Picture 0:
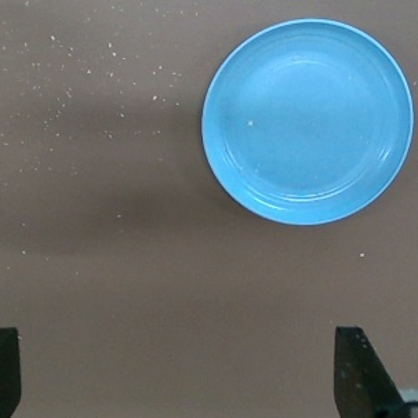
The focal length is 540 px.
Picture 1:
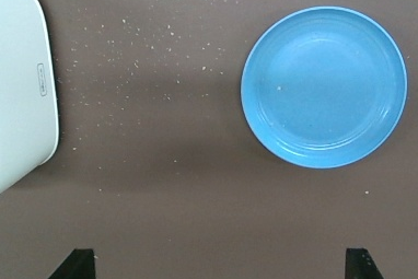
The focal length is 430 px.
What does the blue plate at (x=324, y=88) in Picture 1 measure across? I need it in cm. Looks like 20.0 cm.
